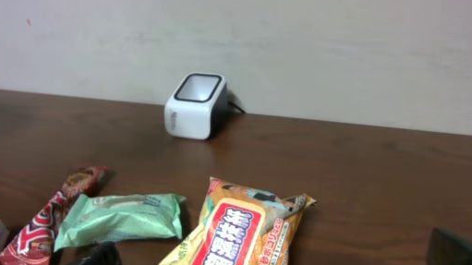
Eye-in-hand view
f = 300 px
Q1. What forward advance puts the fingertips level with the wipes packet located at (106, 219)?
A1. 17.3 centimeters

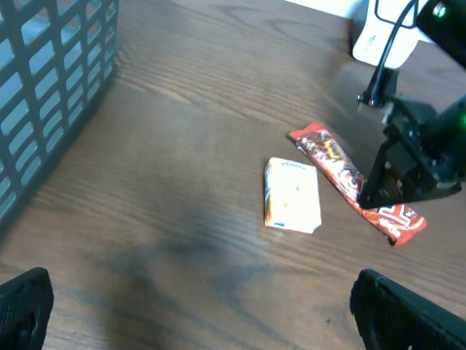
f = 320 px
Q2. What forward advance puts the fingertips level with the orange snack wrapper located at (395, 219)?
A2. 21.9 centimeters

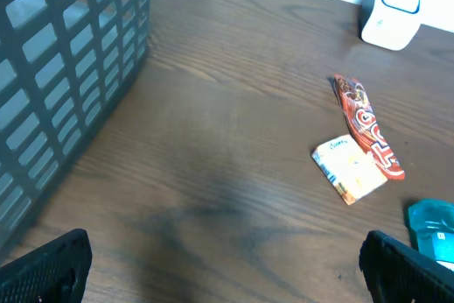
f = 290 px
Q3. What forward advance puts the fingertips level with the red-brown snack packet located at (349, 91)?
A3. 33.4 centimeters

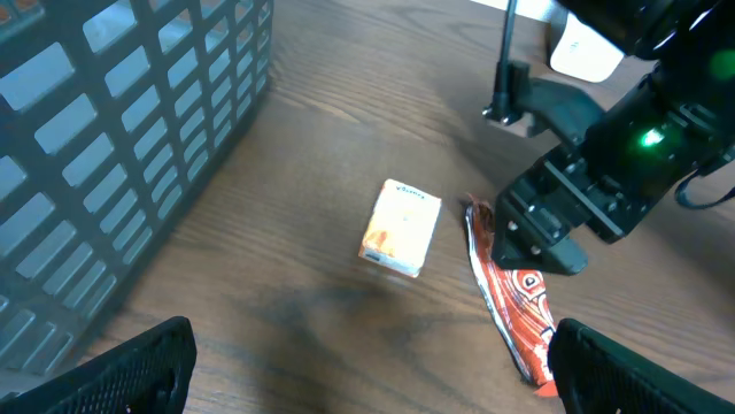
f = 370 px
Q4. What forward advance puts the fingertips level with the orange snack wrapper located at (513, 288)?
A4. 17.8 centimeters

